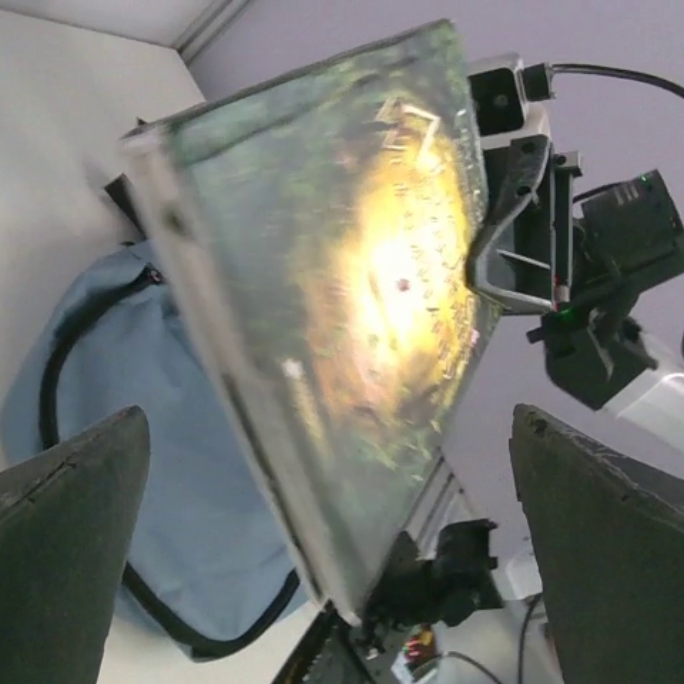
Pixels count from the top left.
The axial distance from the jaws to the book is 0.064 metres.
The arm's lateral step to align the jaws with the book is 0.006 metres to the left.
